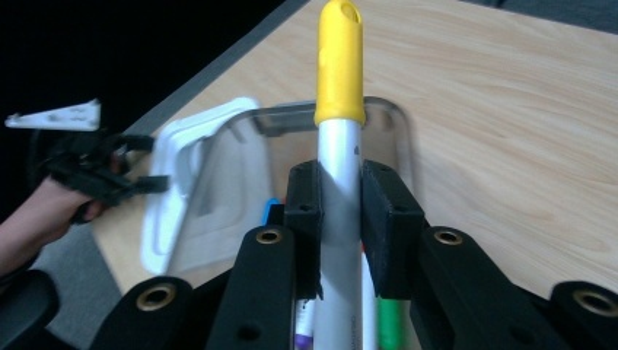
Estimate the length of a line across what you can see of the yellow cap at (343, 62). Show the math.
Actual size ≈ 1.6 cm
Edge pixels: (318, 62), (362, 62)
Size in the image = 362 - 318 = 44 px
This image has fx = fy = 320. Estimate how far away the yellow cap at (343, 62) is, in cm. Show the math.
Depth = focal length × actual size / size in the image = 320 × 1.6 / 44 = 11.6 cm
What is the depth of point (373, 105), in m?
0.240
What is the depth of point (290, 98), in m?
0.456
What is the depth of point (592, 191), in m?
0.284
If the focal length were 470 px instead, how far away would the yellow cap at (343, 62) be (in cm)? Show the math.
Depth = focal length × actual size / size in the image = 470 × 1.6 / 44 = 17.1 cm
